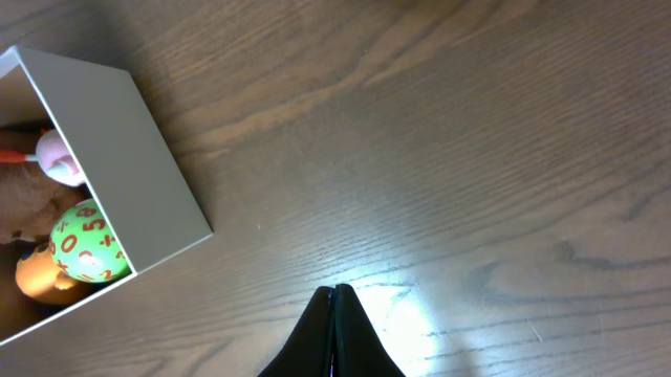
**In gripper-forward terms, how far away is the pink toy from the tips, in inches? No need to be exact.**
8

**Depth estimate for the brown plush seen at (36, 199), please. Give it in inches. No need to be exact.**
12

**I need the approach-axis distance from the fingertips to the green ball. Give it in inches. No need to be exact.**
6

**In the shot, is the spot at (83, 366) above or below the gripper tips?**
below

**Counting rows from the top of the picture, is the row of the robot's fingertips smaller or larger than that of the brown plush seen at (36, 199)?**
larger

